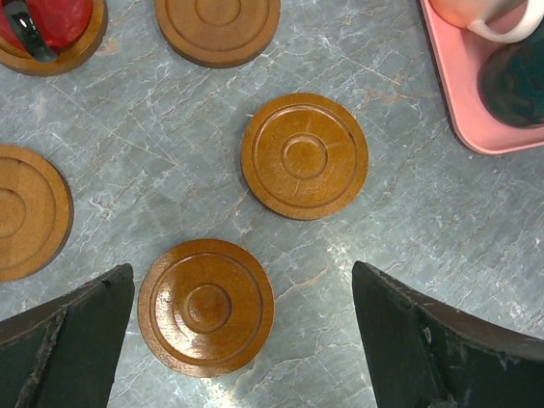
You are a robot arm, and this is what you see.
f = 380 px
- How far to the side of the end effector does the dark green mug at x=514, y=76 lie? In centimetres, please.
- 22.1 cm right.
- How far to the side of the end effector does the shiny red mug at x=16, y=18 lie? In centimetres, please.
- 14.2 cm left.
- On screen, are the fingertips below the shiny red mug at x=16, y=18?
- Yes.
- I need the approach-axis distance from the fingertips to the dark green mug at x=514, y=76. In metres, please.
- Approx. 0.207 m.
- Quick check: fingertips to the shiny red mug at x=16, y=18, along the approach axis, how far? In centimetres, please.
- Close to 17.0 cm.
